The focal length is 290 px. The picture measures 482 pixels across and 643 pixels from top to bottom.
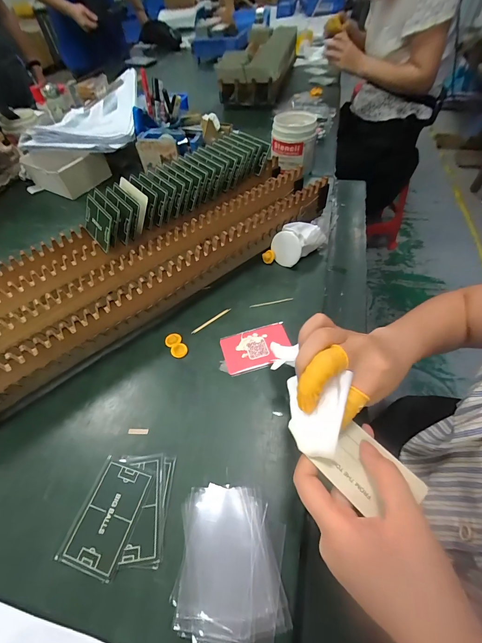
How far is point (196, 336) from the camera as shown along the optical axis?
0.385 meters

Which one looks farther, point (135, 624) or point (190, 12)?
point (190, 12)

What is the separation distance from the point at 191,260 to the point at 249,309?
10.5 centimetres

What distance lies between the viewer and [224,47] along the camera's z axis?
107.0cm

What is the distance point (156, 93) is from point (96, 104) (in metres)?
0.228

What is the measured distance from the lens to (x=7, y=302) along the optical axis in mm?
359

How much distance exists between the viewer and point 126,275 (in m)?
0.384

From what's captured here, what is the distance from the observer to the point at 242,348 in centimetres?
36.8

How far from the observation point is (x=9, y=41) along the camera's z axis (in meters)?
1.084

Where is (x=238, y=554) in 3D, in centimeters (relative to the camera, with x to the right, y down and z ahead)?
(-0.2, 19.7, 23.8)

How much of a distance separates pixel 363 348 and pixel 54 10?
1685 mm

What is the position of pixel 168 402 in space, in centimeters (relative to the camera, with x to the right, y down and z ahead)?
(-8.4, 9.4, 33.0)

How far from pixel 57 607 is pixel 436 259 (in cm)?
183.4

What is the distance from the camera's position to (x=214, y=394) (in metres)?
0.334

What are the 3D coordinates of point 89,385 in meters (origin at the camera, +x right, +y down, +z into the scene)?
(-0.187, 0.079, 0.352)

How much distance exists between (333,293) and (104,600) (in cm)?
41.8

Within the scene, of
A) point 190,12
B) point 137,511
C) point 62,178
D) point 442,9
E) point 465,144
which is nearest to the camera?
point 137,511

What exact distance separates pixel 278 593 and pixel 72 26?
181.5 centimetres

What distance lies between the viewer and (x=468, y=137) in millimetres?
2073

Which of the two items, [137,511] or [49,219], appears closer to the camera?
[137,511]

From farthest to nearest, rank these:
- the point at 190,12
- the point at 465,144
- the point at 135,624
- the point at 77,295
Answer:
the point at 465,144
the point at 190,12
the point at 77,295
the point at 135,624

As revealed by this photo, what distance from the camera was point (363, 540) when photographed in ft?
0.574

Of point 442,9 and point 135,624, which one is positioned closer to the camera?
point 135,624
